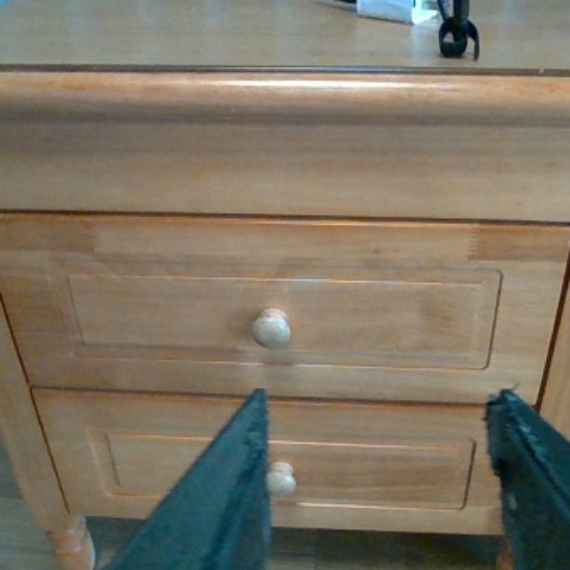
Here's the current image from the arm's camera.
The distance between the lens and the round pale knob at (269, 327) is 445 millimeters.
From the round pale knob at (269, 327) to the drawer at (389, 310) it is 81 millimeters.
